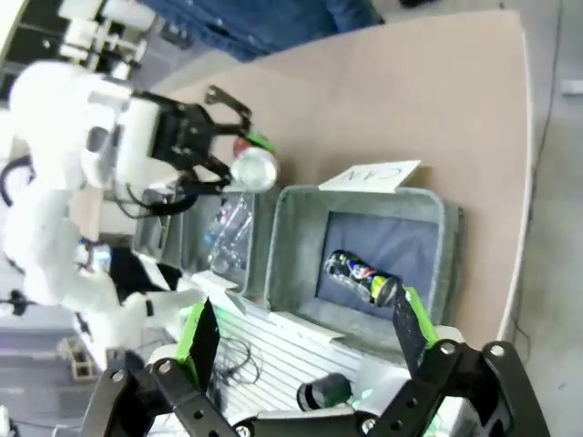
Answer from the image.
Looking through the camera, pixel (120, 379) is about 8.7 centimeters away.
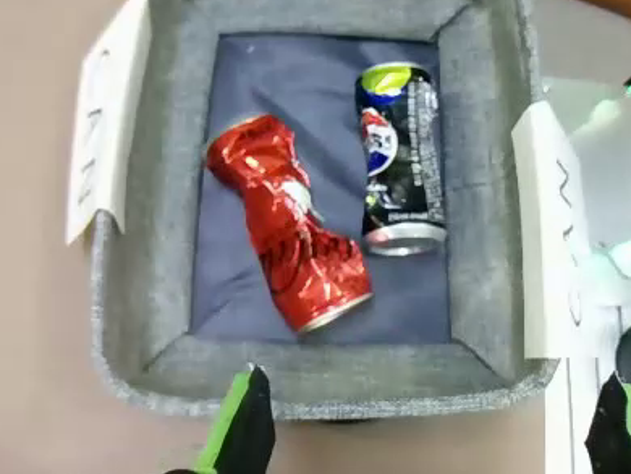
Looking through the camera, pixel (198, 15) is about 37.0 centimeters away.
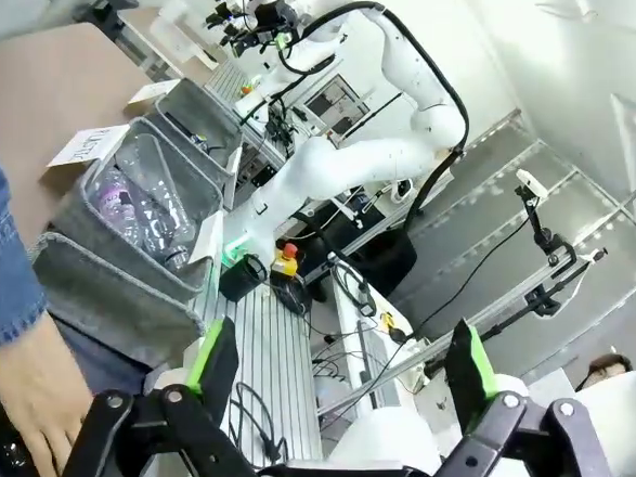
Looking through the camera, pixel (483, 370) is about 10.9 centimeters away.
